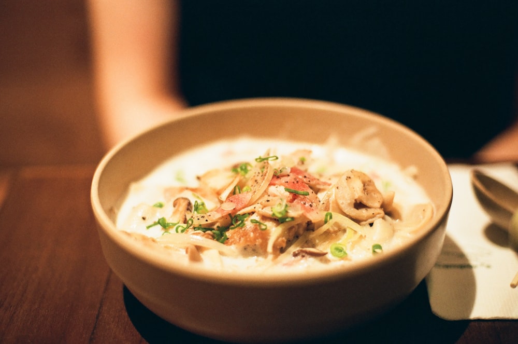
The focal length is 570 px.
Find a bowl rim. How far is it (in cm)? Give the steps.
Pixel: (269, 276)
Endpoints: (95, 217), (450, 198)
Span in the image = √((450 - 95)² + (217 - 198)²) = 356 px
True span ≈ 16.5 cm
Depth = focal length · true span / span in the image = 570 · 16.5 / 356 = 26.4 cm
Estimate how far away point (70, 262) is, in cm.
35.3
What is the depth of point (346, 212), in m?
0.327
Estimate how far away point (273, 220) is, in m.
0.314
